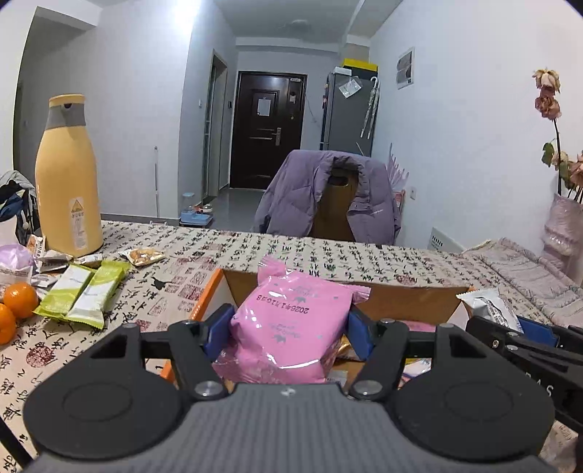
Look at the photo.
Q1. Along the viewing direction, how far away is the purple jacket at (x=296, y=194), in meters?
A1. 1.092

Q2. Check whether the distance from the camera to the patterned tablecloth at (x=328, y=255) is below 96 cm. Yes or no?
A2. yes

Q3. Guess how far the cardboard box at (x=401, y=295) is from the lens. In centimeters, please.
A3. 30.3

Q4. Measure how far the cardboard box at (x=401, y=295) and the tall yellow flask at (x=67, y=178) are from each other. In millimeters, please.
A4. 548

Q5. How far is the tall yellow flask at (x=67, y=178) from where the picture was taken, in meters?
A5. 0.345

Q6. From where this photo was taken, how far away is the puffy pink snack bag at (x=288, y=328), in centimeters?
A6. 12.6

